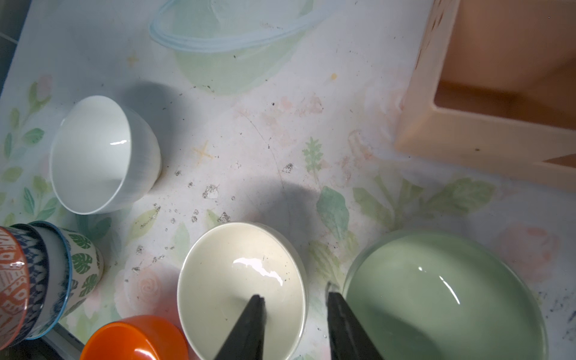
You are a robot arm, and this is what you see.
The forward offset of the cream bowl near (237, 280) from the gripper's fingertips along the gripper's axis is 9.4 centimetres.
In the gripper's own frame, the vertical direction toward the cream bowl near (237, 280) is down.
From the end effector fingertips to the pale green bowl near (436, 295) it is 16.4 centimetres.
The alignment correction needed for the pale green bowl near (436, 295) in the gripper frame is 13.2 centimetres to the right and 7.7 centimetres down.
